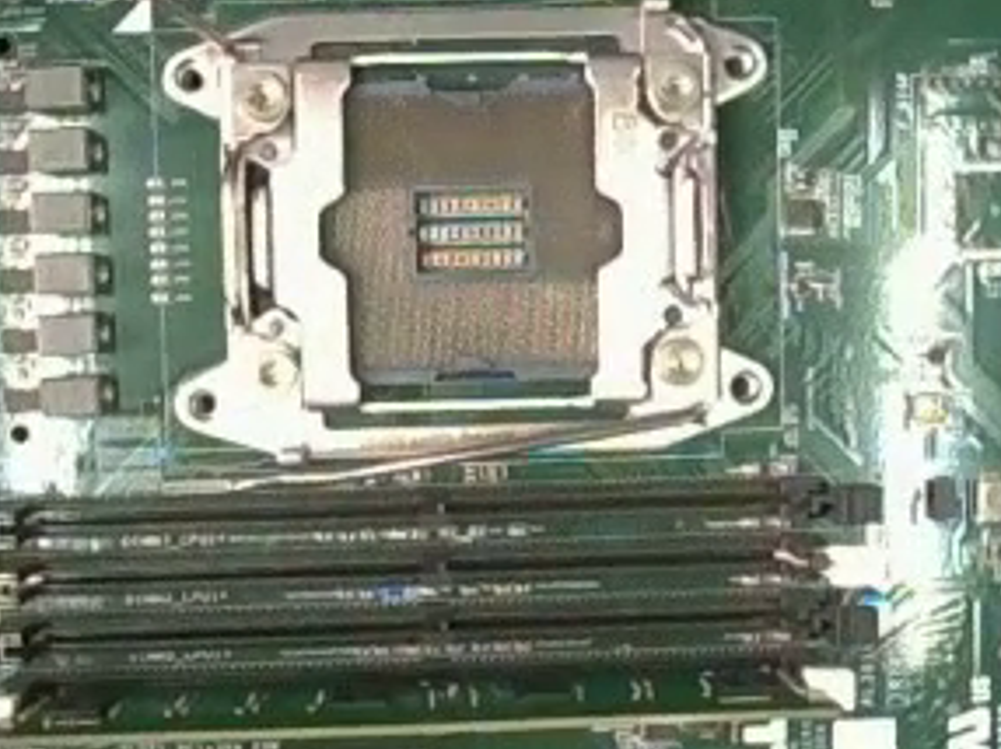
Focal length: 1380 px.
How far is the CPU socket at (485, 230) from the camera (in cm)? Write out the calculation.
True span ≈ 8.4 cm
Endpoints: (227, 239), (716, 223)
Span in pixels = √((716 - 227)² + (239 - 223)²) = 489 px
Depth = focal length × true span / span in pixels = 1380 × 8.4 / 489 = 23.7 cm
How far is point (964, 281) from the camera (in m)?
0.243
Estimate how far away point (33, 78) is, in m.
0.229
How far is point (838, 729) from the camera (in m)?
0.247
